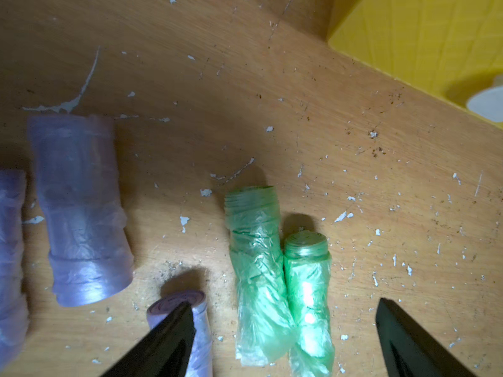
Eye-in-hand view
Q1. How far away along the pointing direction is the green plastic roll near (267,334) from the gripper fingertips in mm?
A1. approx. 28 mm

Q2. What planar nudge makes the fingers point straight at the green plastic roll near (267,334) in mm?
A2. left 11 mm; down 64 mm

